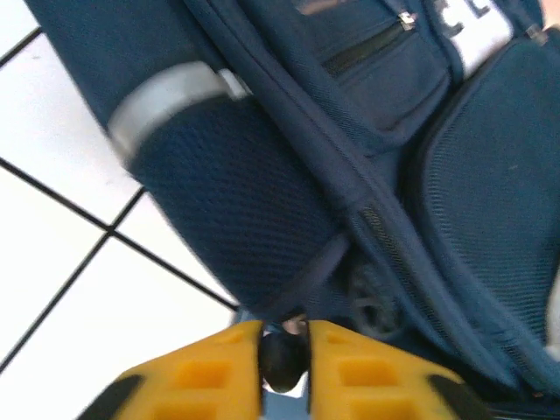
Question: Need depth of the surface at column 92, row 303 from the camera. Answer in m.
Answer: 0.180

Question: What's the spatial distance between the surface at column 150, row 237 and the surface at column 26, row 371? Answer in m.
Answer: 0.085

Question: What is the distance between the camera and the surface at column 304, row 144? Answer in m.
Answer: 0.123

Question: What depth would a depth sensor at the camera report for the surface at column 51, row 352? Answer in m.
Answer: 0.170

Question: What depth does the camera see the surface at column 26, row 371 at? Answer in m.
Answer: 0.166

